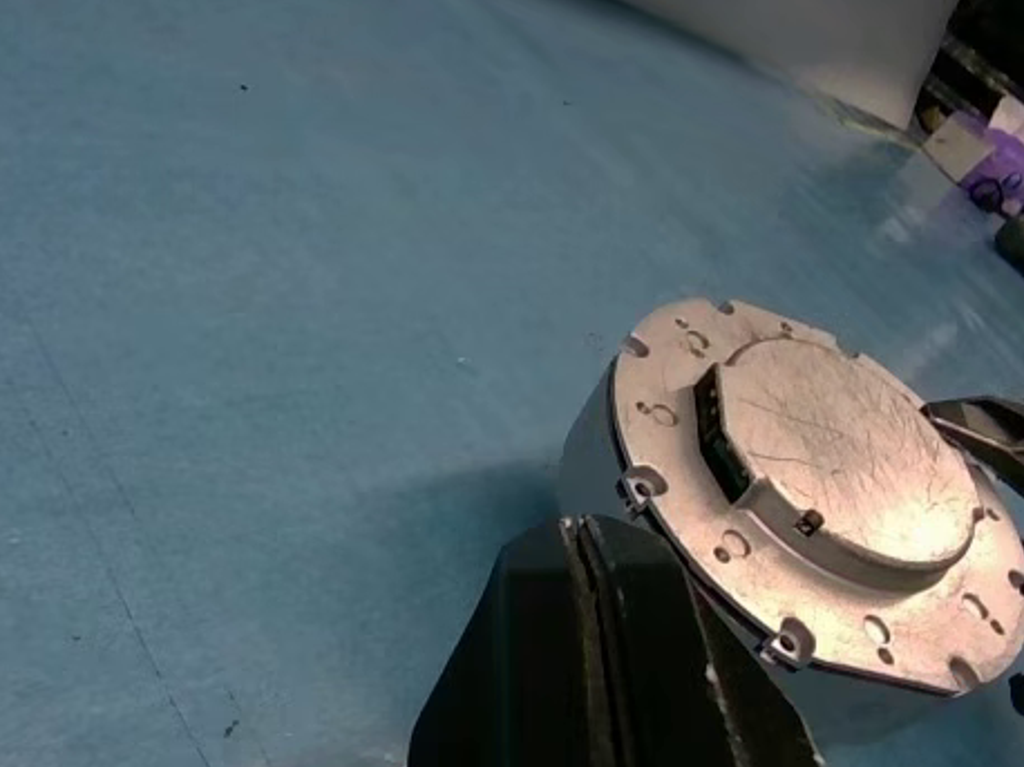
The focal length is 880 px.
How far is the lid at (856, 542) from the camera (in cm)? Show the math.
True span ≈ 8.8 cm
Endpoints: (645, 318), (988, 683)
Span in pixels = sqrt((988 - 645)^2 + (683 - 318)^2) = 501 px
Depth = focal length * true span / span in pixels = 880 * 8.8 / 501 = 15.5 cm
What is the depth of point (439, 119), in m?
0.345
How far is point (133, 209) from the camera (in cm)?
21.0
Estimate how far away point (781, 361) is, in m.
0.170
